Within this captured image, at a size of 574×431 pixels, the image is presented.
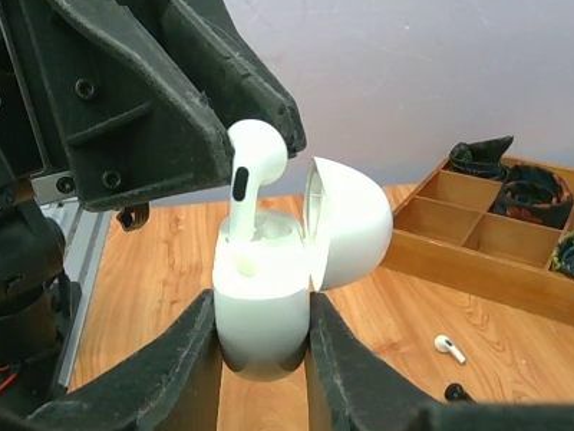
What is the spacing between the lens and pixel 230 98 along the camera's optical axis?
14.8 centimetres

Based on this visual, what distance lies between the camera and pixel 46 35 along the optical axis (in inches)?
6.76

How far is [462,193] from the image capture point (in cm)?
69.3

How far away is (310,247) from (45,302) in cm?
42.0

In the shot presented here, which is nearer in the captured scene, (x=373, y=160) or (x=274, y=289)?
(x=274, y=289)

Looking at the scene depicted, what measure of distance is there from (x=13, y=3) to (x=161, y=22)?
0.052 m

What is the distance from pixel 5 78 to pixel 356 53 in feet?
1.707

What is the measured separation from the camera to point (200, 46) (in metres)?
0.157

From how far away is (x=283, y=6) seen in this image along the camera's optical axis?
0.687 m

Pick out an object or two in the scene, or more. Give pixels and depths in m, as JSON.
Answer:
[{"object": "lid", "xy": [349, 229], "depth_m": 0.112}, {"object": "white earbud", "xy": [248, 171], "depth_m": 0.123}, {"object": "white case", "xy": [266, 290], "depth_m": 0.110}]

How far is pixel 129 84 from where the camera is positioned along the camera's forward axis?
15.8 centimetres

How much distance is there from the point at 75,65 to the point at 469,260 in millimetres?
463

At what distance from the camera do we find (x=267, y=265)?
116 millimetres

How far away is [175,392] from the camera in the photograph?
0.082 meters

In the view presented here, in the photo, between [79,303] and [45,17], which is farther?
[79,303]

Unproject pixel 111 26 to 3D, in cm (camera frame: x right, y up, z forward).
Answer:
(-4.7, 5.1, 15.2)

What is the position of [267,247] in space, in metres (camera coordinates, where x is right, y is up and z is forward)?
(-0.004, -0.007, 0.121)

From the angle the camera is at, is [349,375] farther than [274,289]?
No
